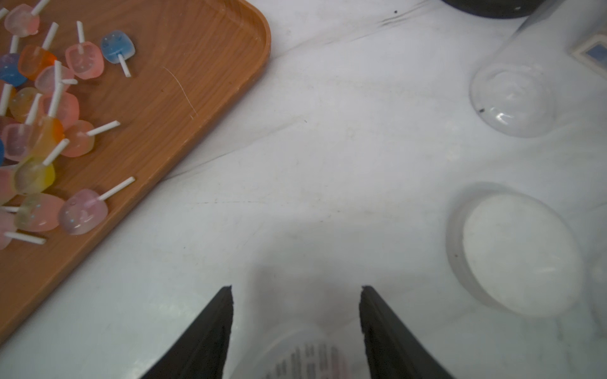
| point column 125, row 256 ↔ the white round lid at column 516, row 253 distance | 0.206m |
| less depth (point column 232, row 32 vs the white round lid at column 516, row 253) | The white round lid at column 516, row 253 |
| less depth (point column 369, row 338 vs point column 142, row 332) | Point column 369, row 338 |
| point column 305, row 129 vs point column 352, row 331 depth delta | 0.030m |
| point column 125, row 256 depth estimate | 0.119m |
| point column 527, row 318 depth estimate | 0.104m |
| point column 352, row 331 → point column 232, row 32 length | 0.191m |
